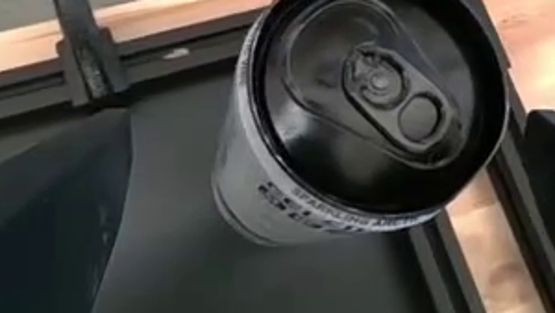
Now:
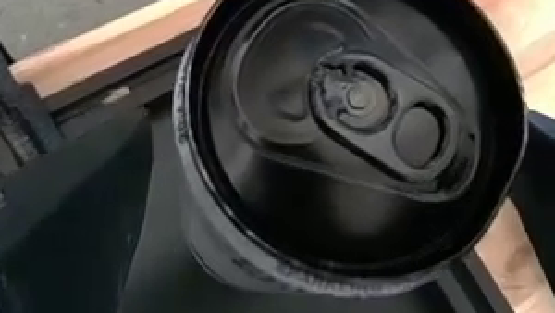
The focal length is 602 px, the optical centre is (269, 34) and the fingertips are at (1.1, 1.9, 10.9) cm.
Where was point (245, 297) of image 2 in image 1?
[253, 248]
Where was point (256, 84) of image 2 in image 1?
[304, 55]
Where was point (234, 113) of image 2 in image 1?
[283, 73]
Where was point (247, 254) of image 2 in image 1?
[274, 177]
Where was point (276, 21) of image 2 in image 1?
[328, 12]
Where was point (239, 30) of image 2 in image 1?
[298, 14]
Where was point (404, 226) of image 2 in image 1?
[392, 182]
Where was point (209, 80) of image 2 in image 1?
[270, 45]
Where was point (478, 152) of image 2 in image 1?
[464, 140]
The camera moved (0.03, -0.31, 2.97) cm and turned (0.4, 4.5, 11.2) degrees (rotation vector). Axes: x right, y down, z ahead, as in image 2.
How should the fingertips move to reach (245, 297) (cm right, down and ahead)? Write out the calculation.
In image 1: (253, 248)
Lens distortion: small
With the camera's turn undone = (253, 248) rotated by (-0.4, -4.5, -11.2) degrees = (248, 257)
Parallax in y = 257 - 297 = -40 px
Pixels from centre = 257 - 34 = 223 px
Depth = (focal length · move down - pixels from centre · move ahead) / parallax = (602 · (-0.31) - 223 · 2.97) / (-40) = (-186.62 - 662.31) / (-40) = -848.93 / (-40) = 21.2 cm
Right of the camera = (x - centre x) · depth / focal length = (245 - 269) · 21.2 / 602 = -0.8 cm
Down from the camera = (y - centre y) · depth / focal length = (297 - 34) · 21.2 / 602 = 9.3 cm
From the fingertips = (right, down, depth) - fingertips = (-0.8, 9.3, 21.2) - (1.1, 1.9, 10.9) = (-1.9, 7.4, 10.3) cm
Between the fingers? no
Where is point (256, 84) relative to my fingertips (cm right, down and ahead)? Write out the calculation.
In image 1: (304, 55)
Lens distortion: small
With the camera's turn undone = (304, 55) rotated by (-0.4, -4.5, -11.2) degrees = (261, 57)
Parallax in y = 57 - 84 = -27 px
Pixels from centre = 57 - 34 = 23 px
Depth = (focal length · move down - pixels from centre · move ahead) / parallax = (602 · (-0.31) - 23 · 2.97) / (-27) = (-186.62 - 68.31) / (-27) = -254.93 / (-27) = 9.4 cm
Right of the camera = (x - centre x) · depth / focal length = (256 - 269) · 9.4 / 602 = -0.2 cm
Down from the camera = (y - centre y) · depth / focal length = (84 - 34) · 9.4 / 602 = 0.8 cm
From the fingertips = (right, down, depth) - fingertips = (-0.2, 0.8, 9.4) - (1.1, 1.9, 10.9) = (-1.3, -1.1, -1.5) cm
Between the fingers? maybe
